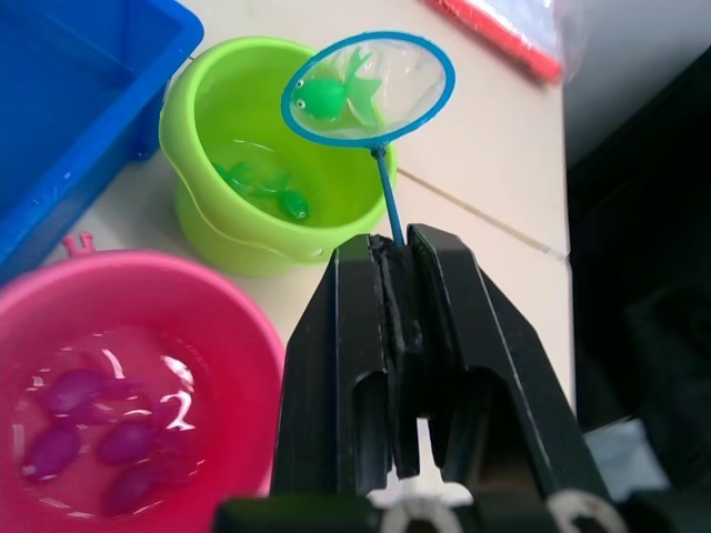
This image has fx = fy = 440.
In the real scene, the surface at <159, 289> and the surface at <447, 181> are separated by 0.245 m, point to point.
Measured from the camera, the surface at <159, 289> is 0.176 m away.
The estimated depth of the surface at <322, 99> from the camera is 0.185 m.
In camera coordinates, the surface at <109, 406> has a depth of 0.186 m.
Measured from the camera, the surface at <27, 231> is 0.138 m away.
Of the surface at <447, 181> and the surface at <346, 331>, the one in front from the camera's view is the surface at <346, 331>.
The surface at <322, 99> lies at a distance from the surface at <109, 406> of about 0.161 m.
